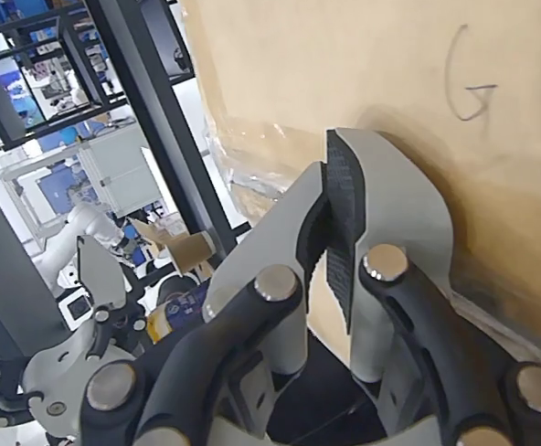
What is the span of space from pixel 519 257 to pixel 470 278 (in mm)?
18

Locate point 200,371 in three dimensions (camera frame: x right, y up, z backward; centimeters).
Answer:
(-1.0, -2.3, -7.6)

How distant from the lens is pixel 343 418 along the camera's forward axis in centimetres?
72.7

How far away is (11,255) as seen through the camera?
827 millimetres

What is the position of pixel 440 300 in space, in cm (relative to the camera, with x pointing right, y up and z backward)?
(2.9, -1.4, -7.8)

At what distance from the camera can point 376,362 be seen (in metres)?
0.090

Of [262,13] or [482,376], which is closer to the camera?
[482,376]

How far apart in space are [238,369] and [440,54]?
2.58 inches

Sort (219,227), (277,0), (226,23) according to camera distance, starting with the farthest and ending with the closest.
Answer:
(219,227), (226,23), (277,0)

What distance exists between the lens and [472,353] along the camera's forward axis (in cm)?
7.0

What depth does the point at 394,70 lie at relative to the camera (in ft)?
0.294

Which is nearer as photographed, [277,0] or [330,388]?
[277,0]

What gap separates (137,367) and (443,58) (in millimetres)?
75

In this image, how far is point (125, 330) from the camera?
1.104ft

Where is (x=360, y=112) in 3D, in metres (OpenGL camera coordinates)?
(0.022, 0.026, -0.108)

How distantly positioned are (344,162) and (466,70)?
0.039 metres

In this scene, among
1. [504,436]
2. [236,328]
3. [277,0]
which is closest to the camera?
[504,436]

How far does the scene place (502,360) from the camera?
2.91 inches

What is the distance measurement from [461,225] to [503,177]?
0.060 ft

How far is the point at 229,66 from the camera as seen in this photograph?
0.577 feet

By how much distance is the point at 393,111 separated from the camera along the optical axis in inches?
3.78

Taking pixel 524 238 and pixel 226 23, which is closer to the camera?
pixel 524 238

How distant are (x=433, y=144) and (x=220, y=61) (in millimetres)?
118
